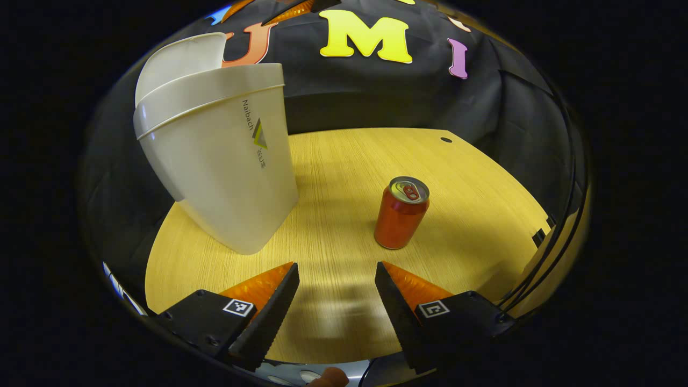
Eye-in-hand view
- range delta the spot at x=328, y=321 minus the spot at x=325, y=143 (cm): -36
